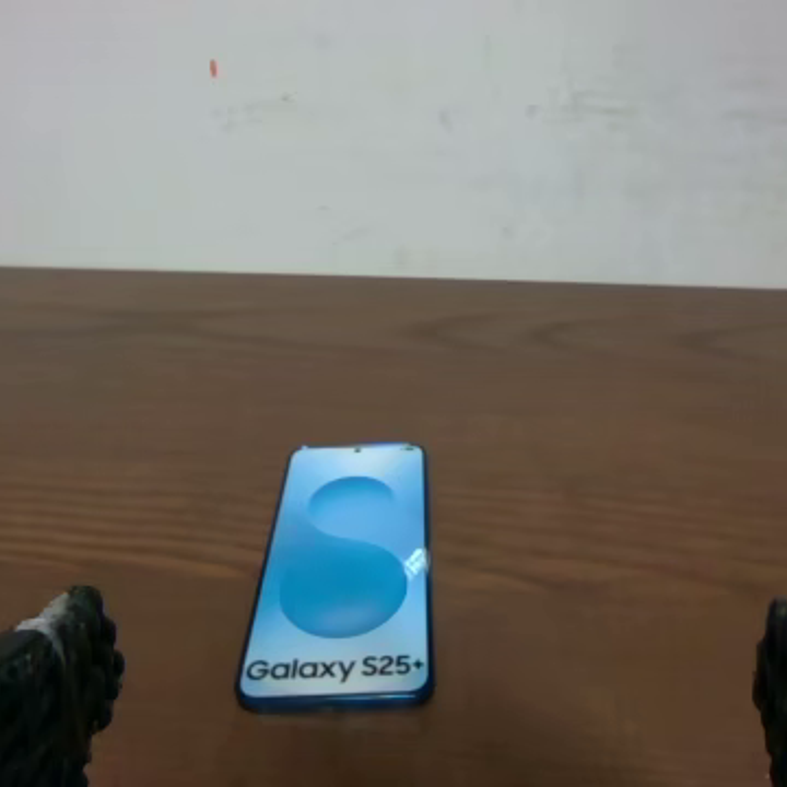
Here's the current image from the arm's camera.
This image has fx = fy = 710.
gripper to the phone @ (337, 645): go left or go right? Reply in plain English.
Answer: The side of the gripper that the phone is on is the left.
Homework: in the wrist camera image, how far above or below the gripper axis is the phone? Reply in plain English.
Answer: For the arm to point straight at the phone, its up/down shift in the gripper's own frame is 5.6 inches down.
How much approach distance remains between the fingertips and the phone? Reply in plain English.
Answer: Along where the gripper points, the separation between its tips and the phone is 5.4 inches.
